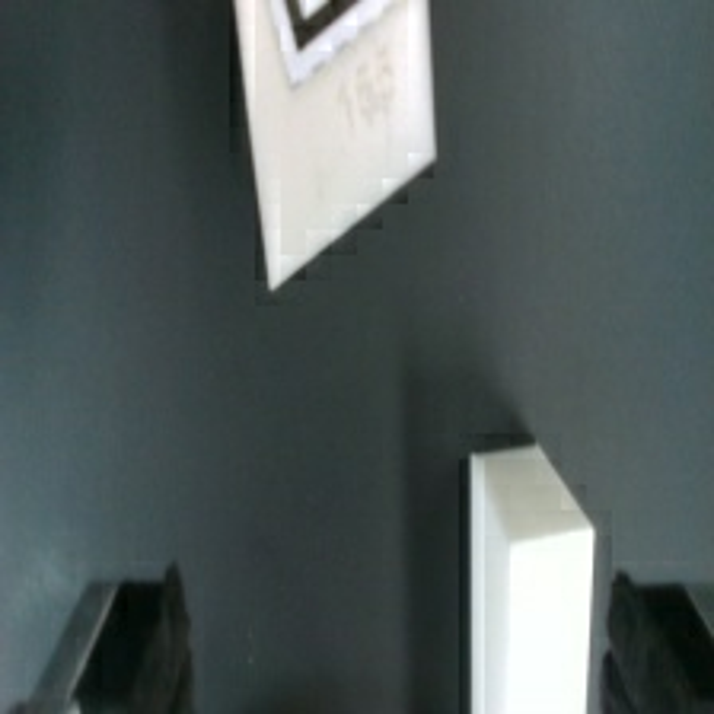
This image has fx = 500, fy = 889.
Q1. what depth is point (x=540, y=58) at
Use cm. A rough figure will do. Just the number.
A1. 13

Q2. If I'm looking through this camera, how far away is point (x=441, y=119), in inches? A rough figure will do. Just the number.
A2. 5

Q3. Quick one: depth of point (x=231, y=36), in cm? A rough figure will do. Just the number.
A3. 12

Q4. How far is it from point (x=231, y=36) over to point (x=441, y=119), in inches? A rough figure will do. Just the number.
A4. 2

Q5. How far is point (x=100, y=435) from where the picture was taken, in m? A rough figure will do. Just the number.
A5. 0.13

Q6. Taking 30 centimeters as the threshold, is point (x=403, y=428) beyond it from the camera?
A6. no

